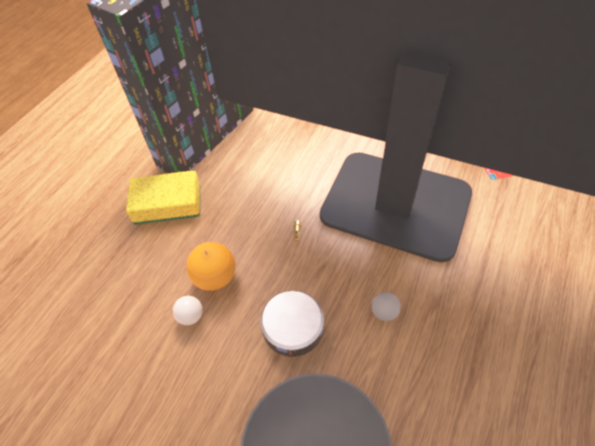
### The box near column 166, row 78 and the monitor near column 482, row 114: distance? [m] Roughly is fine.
0.44 meters

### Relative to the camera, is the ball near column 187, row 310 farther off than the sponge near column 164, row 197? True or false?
False

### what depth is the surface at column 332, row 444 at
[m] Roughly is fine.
0.54 meters

